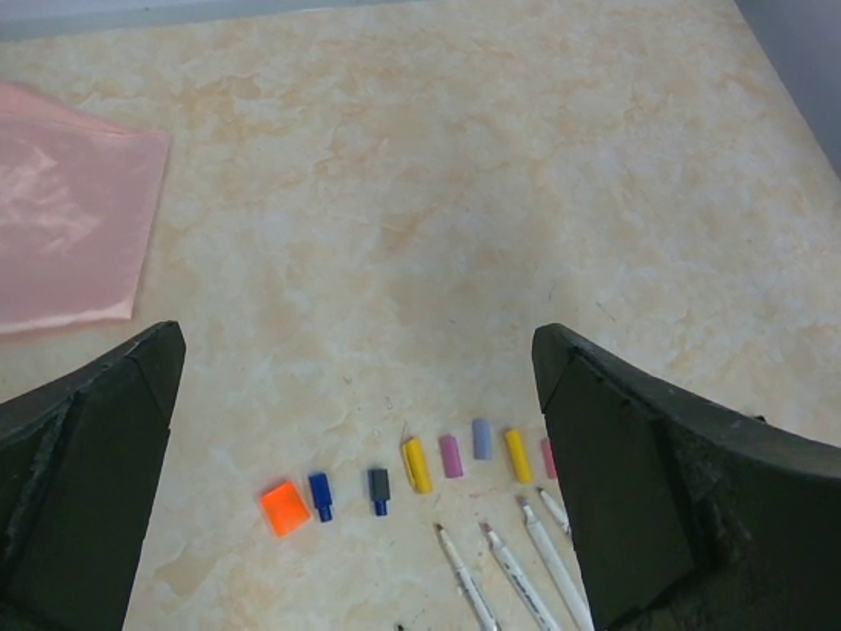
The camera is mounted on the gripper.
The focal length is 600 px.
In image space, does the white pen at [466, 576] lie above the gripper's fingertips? No.
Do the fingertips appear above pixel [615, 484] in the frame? Yes.
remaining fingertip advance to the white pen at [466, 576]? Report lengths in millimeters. Along where the gripper points, the separation between its tips and the white pen at [466, 576] is 27 mm.
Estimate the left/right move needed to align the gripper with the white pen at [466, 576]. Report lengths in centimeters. Centering the tool tip on the white pen at [466, 576] calls for a sideways translation of 8 cm to the right.
